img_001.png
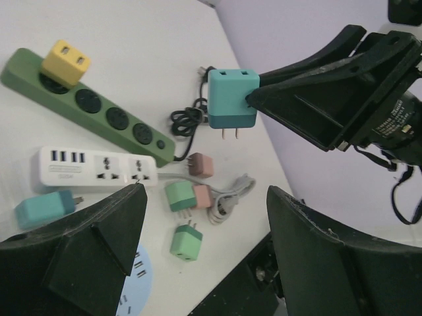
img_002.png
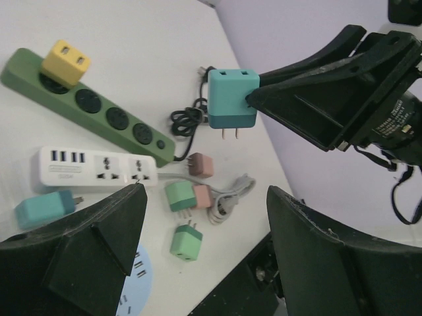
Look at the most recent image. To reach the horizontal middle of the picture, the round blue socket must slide right.
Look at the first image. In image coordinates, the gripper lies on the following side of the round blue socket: right.
